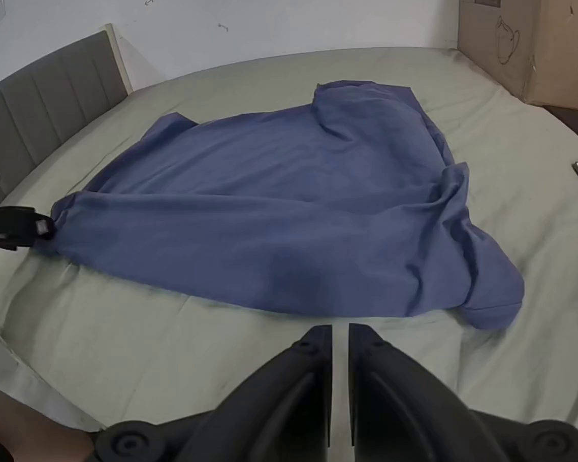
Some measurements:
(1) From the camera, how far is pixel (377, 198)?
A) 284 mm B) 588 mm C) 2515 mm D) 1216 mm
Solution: A
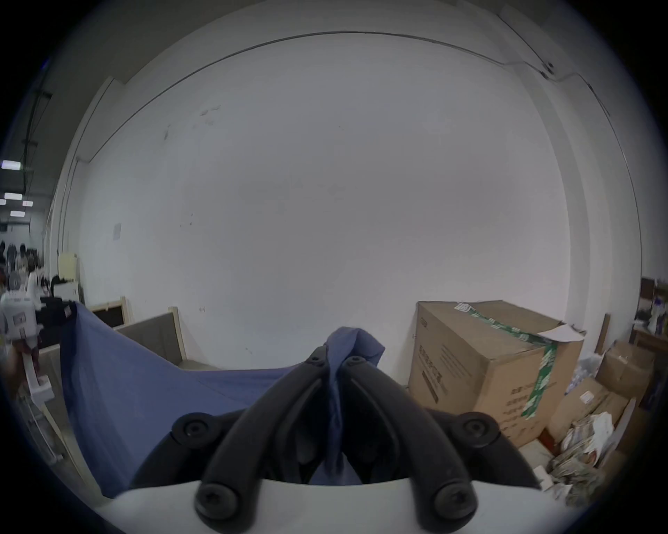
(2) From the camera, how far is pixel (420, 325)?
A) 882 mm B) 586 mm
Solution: A
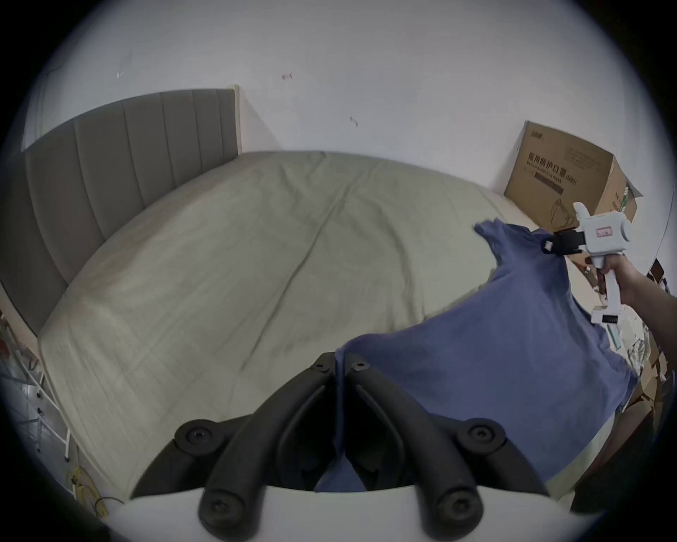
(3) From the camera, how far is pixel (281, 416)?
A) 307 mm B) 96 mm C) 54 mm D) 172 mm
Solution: C
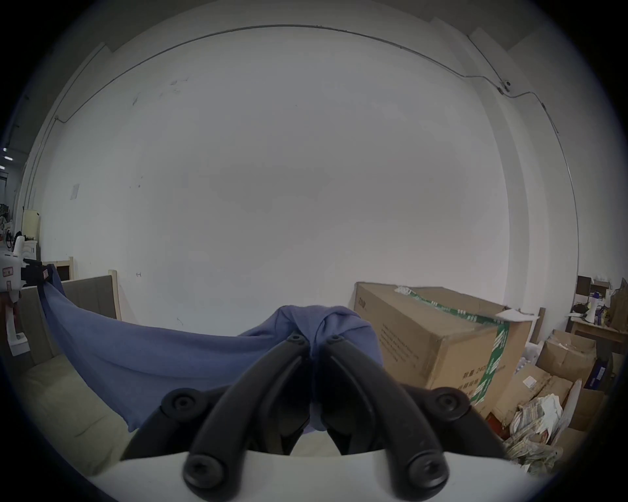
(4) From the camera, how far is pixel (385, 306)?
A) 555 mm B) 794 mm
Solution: A
